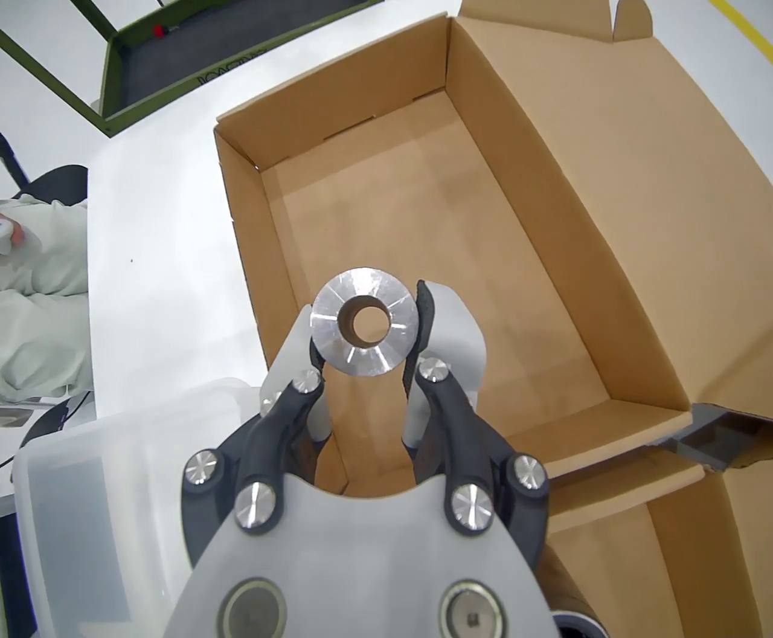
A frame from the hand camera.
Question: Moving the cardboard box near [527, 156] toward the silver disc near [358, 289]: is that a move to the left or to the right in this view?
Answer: Left

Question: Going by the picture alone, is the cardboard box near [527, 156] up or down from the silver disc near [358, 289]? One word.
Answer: Up

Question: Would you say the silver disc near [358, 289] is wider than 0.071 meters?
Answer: No

